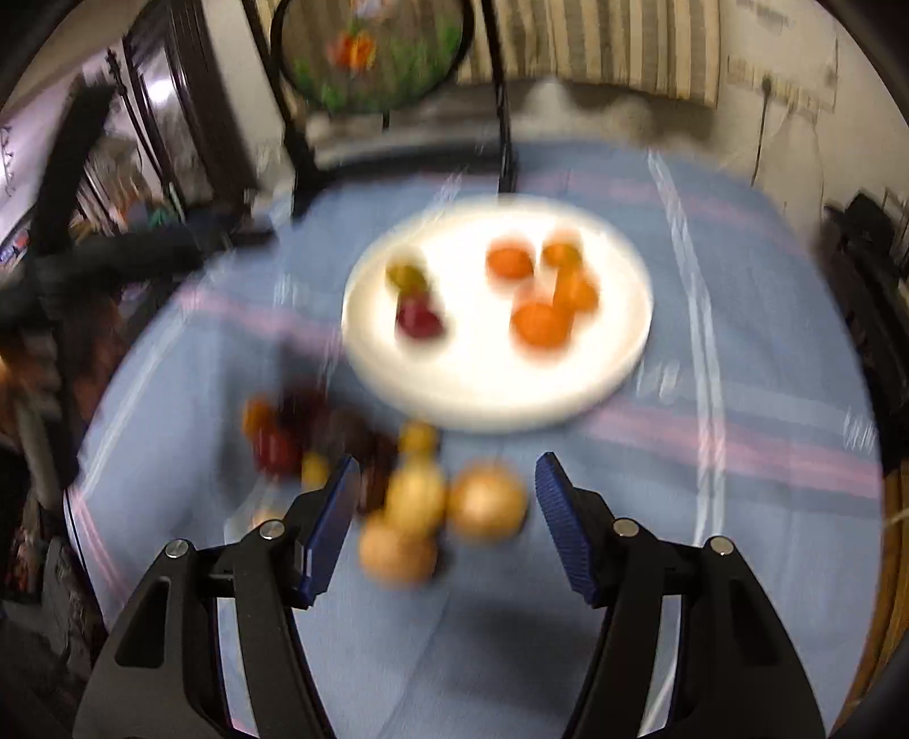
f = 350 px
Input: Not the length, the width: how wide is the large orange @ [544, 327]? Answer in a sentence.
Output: The estimated width of the large orange @ [544, 327] is 4.3 cm.
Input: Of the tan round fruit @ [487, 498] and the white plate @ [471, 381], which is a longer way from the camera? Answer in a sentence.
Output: Of the tan round fruit @ [487, 498] and the white plate @ [471, 381], the one with the larger depth is the white plate.
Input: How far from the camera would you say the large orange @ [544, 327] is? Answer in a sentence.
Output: The large orange @ [544, 327] is at a depth of 23.3 cm.
